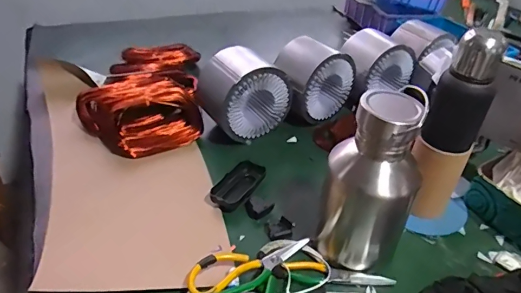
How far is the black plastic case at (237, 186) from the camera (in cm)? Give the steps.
Opposite edges: (217, 207), (260, 165)
True span ~ 10.0 cm
Span in the image = sqrt((260 - 217)**2 + (207 - 165)**2) = 60 px
Focal length ~ 420 px
Depth = focal length * true span / span in the image = 420 * 10.0 / 60 = 70.0 cm
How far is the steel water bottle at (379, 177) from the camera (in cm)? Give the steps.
Opposite edges: (387, 89), (359, 270)
True span ~ 24.2 cm
Span in the image = sqrt((387 - 359)**2 + (270 - 89)**2) = 183 px
Depth = focal length * true span / span in the image = 420 * 24.2 / 183 = 55.5 cm
